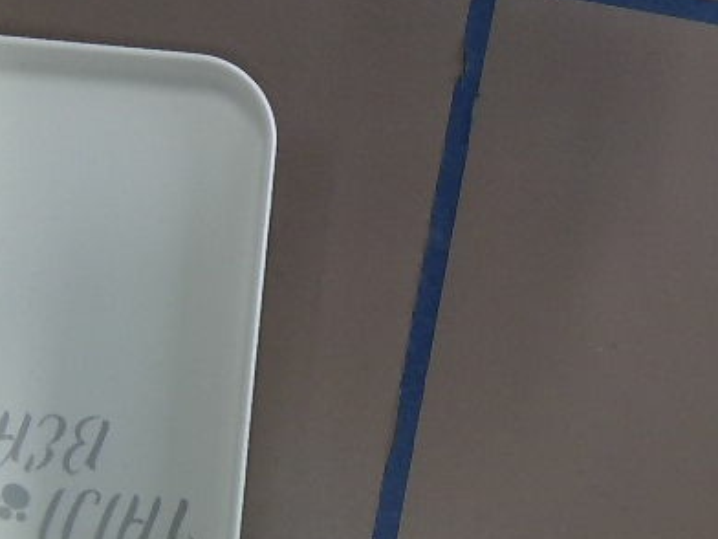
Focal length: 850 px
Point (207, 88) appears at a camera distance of 346 mm.
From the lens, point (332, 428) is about 351 mm away.
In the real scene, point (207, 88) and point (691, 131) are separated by 200 mm, point to point.
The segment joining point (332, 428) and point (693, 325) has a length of 156 mm.
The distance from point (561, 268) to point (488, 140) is 61 mm.
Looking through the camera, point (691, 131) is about 350 mm away.
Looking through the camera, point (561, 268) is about 350 mm away.
